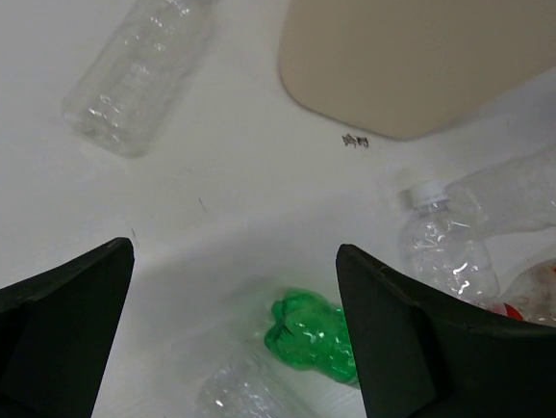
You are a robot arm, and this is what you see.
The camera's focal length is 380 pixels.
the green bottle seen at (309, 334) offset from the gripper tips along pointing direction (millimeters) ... 26
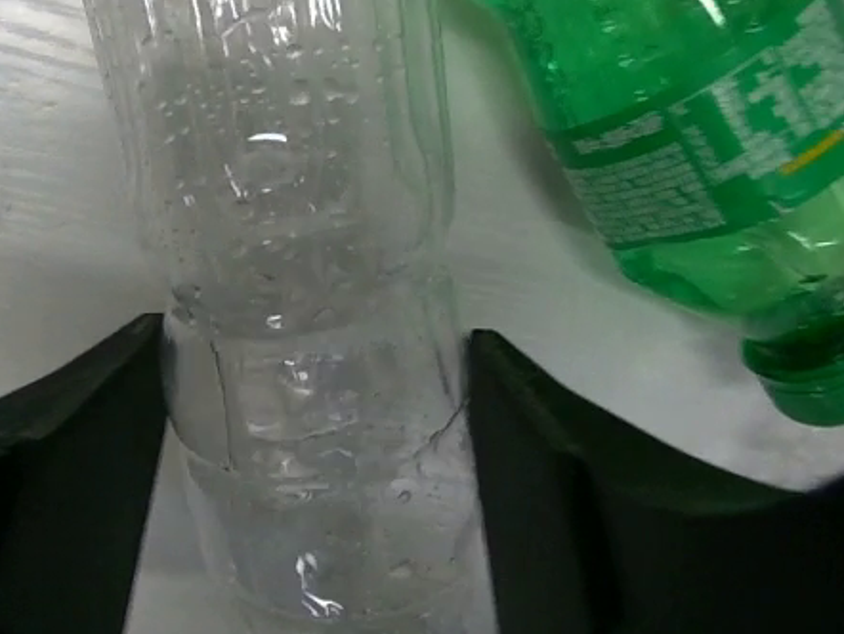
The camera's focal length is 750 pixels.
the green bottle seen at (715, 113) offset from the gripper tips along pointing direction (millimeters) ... 20
